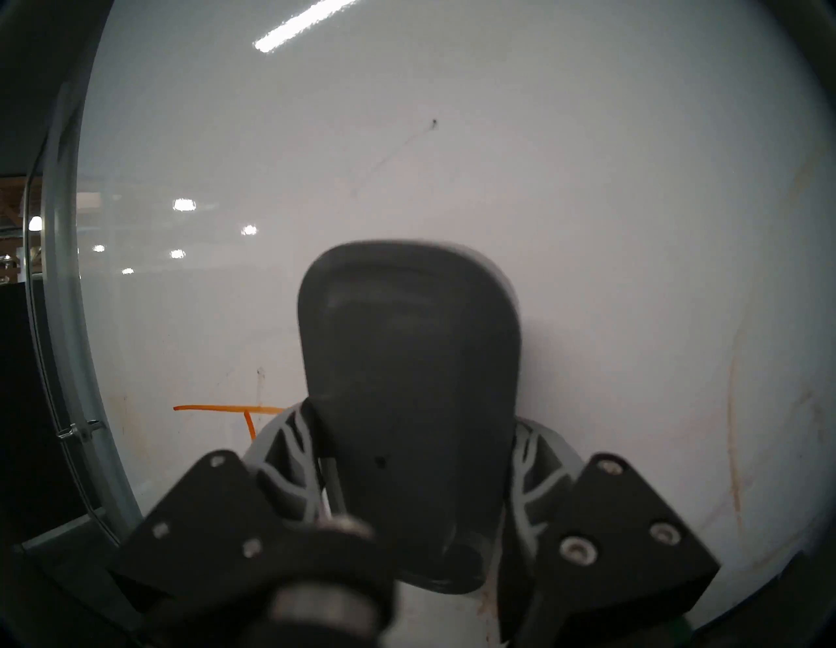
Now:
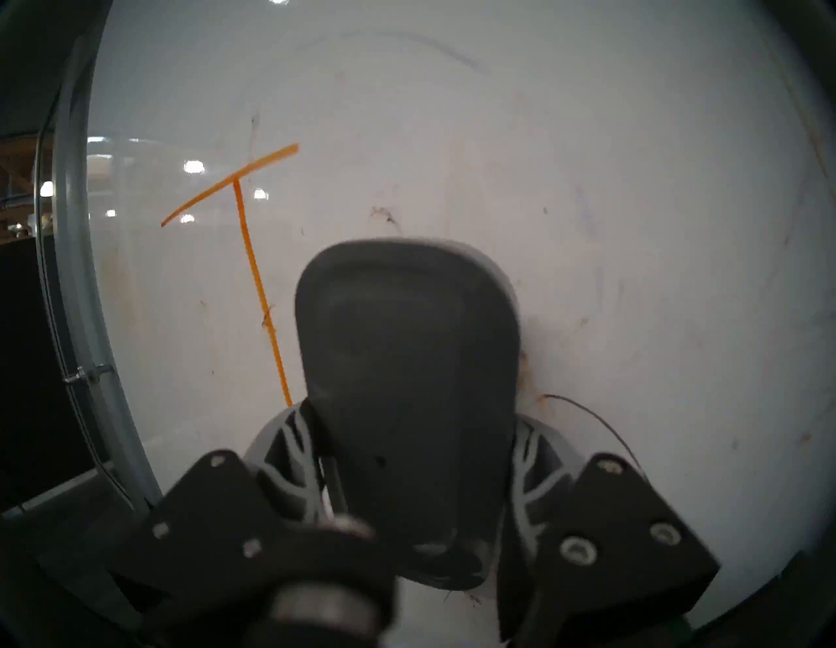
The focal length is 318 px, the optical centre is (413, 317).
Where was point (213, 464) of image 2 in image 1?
on the gripper
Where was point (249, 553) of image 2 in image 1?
on the gripper
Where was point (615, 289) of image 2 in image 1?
hidden
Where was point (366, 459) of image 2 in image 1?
on the gripper
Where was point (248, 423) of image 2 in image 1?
hidden
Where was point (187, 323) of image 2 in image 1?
hidden
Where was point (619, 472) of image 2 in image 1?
on the gripper
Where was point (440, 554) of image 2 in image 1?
on the gripper
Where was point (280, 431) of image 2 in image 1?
on the gripper
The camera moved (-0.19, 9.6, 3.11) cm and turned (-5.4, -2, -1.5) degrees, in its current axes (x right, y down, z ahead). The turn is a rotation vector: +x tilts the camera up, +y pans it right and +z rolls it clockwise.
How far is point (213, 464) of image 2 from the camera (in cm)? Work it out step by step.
In image 1: it moves with the camera, so can't triangulate
Depth: about 6.9 cm
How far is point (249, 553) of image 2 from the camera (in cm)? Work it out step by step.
In image 1: it moves with the camera, so can't triangulate
Depth: about 4.6 cm
